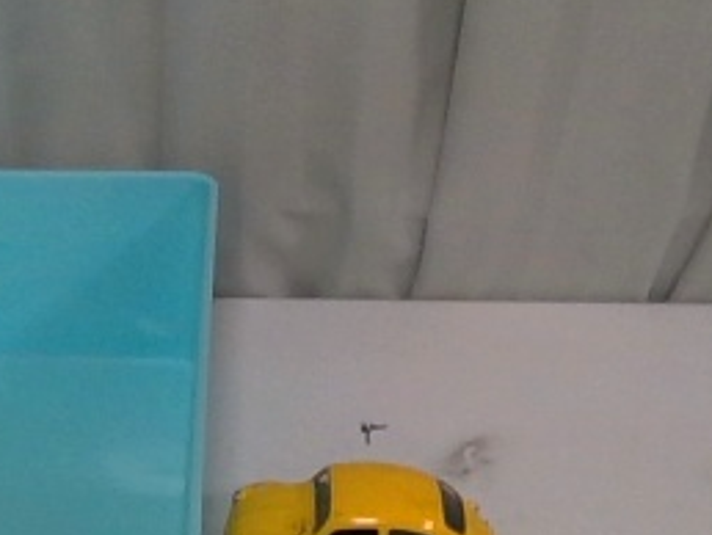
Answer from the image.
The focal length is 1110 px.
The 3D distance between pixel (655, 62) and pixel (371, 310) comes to 19.1cm.
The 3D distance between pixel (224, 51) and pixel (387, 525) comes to 22.7cm.
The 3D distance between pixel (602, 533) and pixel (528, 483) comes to 3.9cm.
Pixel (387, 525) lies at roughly 41.3cm from the camera.
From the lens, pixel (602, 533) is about 47.8cm away.
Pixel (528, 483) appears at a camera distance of 50.0cm.
